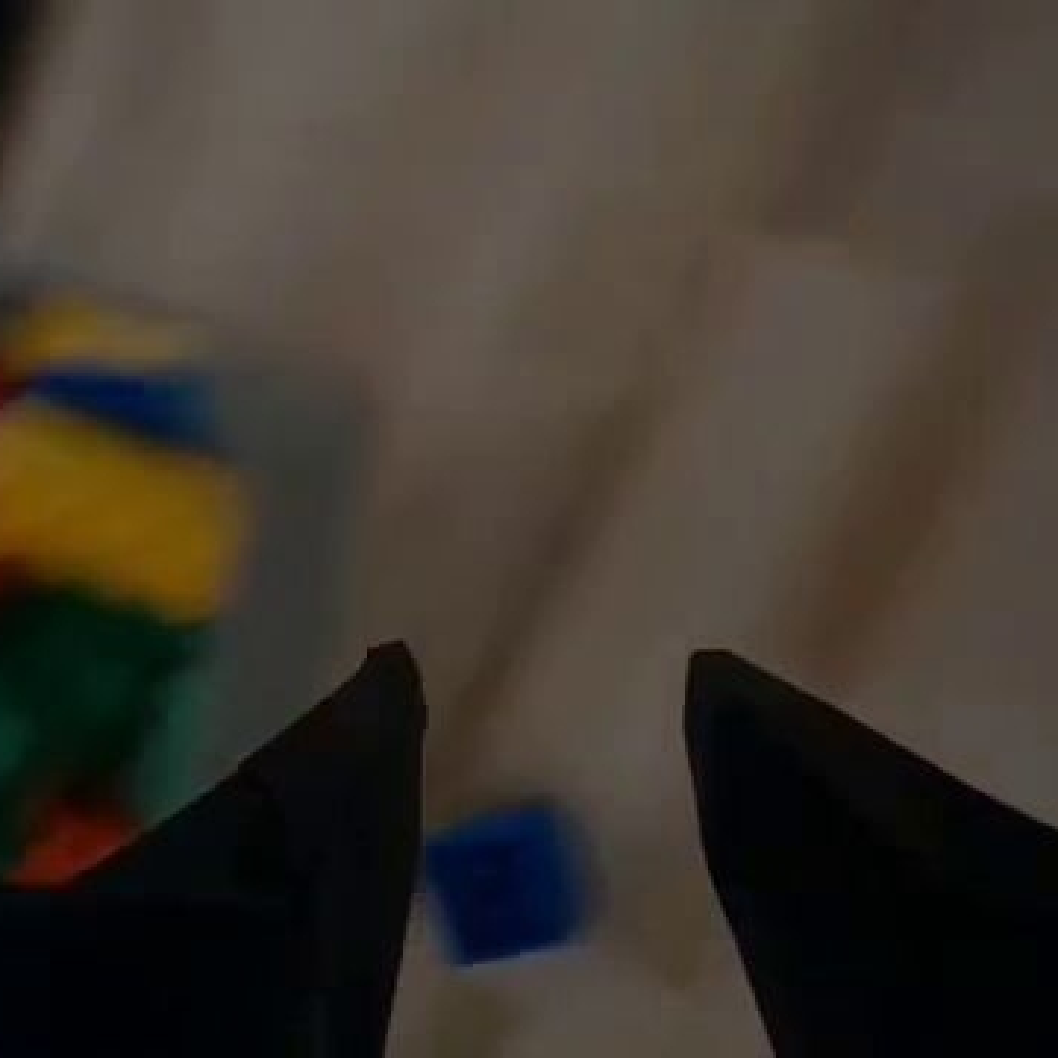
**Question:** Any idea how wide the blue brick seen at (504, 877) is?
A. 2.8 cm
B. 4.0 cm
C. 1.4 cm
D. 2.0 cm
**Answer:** B.

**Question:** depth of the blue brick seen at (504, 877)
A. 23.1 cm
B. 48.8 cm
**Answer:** A.

